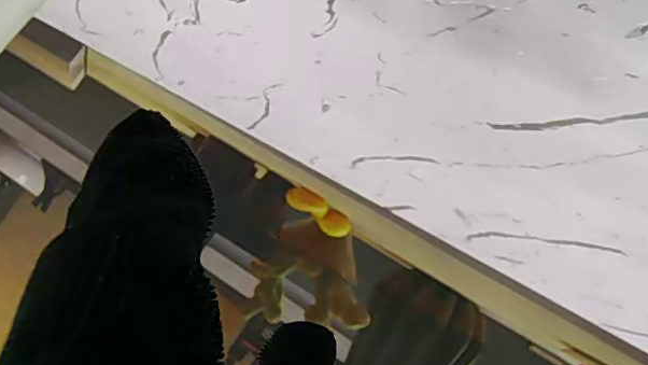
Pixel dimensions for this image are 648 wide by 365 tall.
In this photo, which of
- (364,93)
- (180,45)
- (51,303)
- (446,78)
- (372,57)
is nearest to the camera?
(51,303)

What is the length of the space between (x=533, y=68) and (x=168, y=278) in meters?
0.15

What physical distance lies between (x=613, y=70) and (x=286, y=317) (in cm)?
57.5

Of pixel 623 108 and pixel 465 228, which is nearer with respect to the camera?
pixel 623 108

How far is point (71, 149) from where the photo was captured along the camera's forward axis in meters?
0.85

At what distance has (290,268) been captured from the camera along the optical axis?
0.71 meters

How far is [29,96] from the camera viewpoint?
901mm

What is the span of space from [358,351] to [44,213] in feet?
1.57

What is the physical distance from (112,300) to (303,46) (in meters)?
0.23

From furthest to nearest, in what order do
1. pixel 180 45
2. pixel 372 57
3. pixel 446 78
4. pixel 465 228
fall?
pixel 180 45 → pixel 465 228 → pixel 372 57 → pixel 446 78

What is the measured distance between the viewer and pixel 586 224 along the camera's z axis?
0.25 m

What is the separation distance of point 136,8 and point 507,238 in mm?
282

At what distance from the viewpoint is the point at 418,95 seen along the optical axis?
24.8cm

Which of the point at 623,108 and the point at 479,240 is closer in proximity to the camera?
the point at 623,108

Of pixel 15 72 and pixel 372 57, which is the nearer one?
pixel 372 57

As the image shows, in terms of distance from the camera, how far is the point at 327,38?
258 millimetres

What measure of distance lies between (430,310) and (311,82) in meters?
0.41

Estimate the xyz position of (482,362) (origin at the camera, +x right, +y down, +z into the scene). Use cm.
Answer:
(17.3, 19.6, 61.9)

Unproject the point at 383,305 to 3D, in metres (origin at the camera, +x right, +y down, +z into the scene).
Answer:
(0.069, 0.141, 0.662)

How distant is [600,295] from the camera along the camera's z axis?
30.0cm

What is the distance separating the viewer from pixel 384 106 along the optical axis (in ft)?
0.92

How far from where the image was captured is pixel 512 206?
0.912 ft

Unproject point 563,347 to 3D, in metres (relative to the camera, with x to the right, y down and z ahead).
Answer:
(0.249, 0.171, 0.587)
